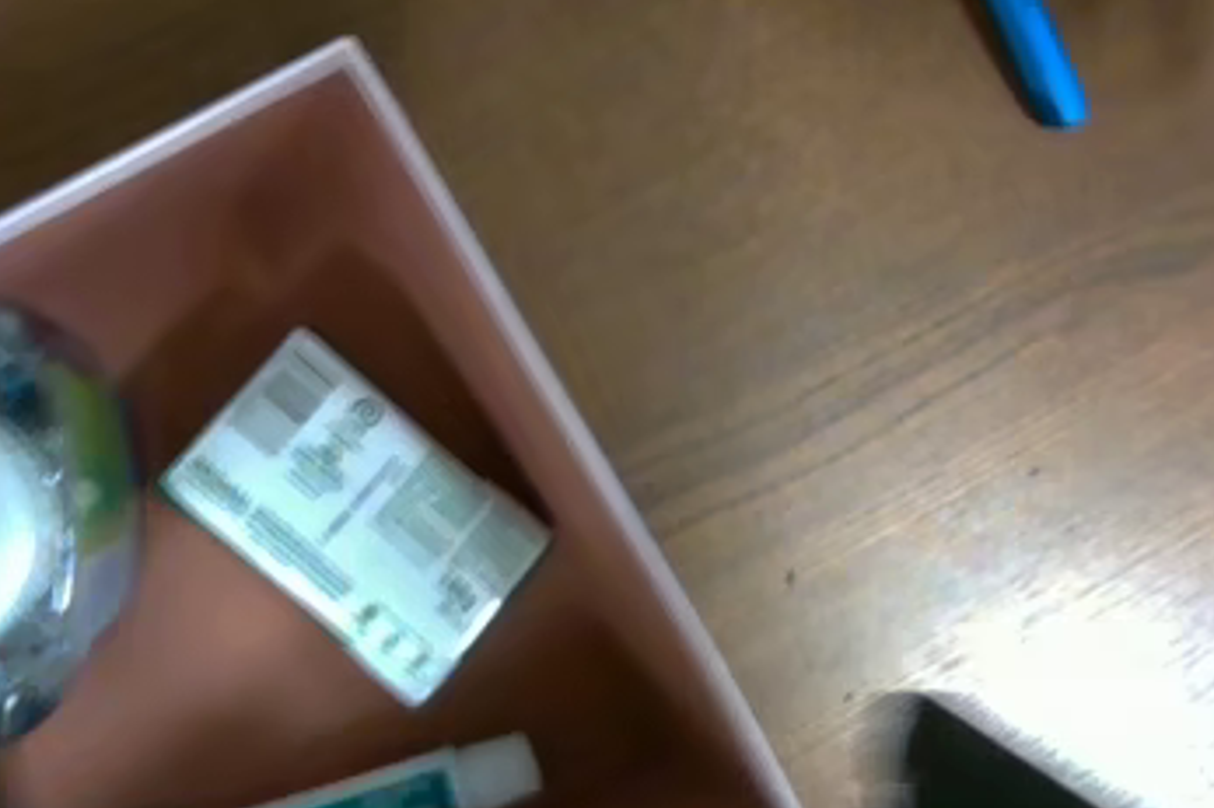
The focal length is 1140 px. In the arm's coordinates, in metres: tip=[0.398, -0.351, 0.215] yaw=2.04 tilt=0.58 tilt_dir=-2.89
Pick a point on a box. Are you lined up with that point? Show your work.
Box: at (264, 222)
Where the gripper would land: (341, 571)
Offset right in the image ~ -0.022 m
Offset up in the image ~ 0.092 m
Image right, in the arm's axes = (cos(yaw), sin(yaw)) = (cos(2.04), sin(2.04)) = (-0.452, 0.892)
Image up, in the arm's axes = (-sin(yaw), cos(yaw)) = (-0.892, -0.452)
Move = offset right * image right + offset up * image up = -0.022 * (-0.452, 0.892) + 0.092 * (-0.892, -0.452) = (-0.072, -0.061) m
New position = tip + move = (0.398, -0.351) + (-0.072, -0.061) = (0.326, -0.412) m
Distance to move = sqrt((-0.072)**2 + (-0.061)**2) = 0.094 m
Lined up (within 0.02 m)? 0.094 >= 0.02, so no
